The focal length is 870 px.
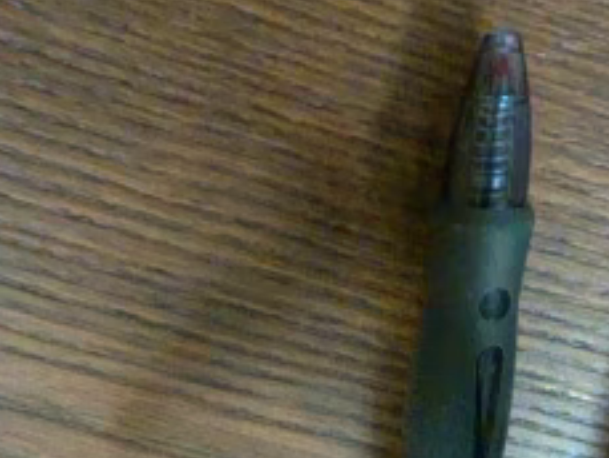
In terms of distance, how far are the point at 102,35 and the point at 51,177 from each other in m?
0.017

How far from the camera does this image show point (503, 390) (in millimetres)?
95

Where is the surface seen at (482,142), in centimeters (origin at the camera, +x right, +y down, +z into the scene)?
(1.8, -0.9, 8.9)

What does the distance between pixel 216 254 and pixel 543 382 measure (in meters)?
0.043

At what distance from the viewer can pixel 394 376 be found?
0.342 ft

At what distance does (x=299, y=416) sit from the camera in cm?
10.5

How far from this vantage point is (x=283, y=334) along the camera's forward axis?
0.336 feet

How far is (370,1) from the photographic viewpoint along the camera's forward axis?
0.306ft

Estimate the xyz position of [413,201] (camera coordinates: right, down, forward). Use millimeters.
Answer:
(12, -3, 99)

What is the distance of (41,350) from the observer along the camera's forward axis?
4.05 inches

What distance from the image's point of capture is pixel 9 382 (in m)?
0.104

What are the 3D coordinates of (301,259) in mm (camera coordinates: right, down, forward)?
(0, 4, 100)

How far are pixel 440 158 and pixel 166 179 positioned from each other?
0.031 meters

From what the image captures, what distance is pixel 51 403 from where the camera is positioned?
105 millimetres

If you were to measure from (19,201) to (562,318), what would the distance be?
0.212 feet

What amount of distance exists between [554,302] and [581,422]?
1.6 centimetres

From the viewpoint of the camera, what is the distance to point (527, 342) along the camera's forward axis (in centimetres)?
10.3

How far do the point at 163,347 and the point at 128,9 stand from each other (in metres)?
0.039
